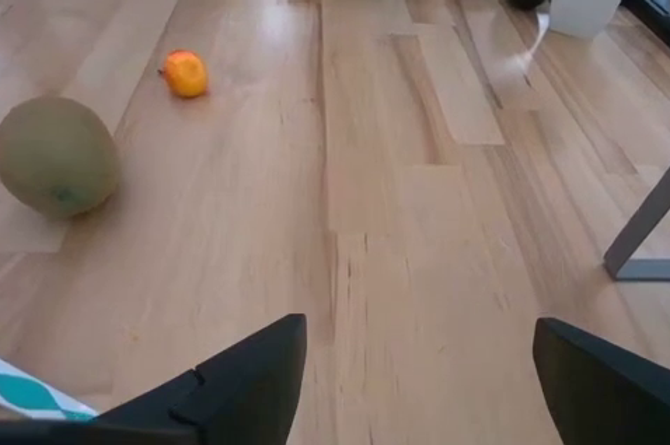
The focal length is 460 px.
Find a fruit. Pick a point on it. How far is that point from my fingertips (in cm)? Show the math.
Where the fingertips would meet: at (433, 333), depth: about 10.9 cm
Fruit: at (52, 149), depth: about 21.8 cm
Ahead = object depth - fingertip depth = 21.8 - 10.9 = 10.9 cm
Right of the fingertips: about -17.1 cm
Down from the fingertips: about -6.9 cm
Distance = sqrt(ahead^2 + right^2 + down^2) = sqrt(10.9^2 + (-17.1)^2 + (-6.9)^2) = 21.4 cm
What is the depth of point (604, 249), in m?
0.281
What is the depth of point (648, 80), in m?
0.443
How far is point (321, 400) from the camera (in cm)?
19.8
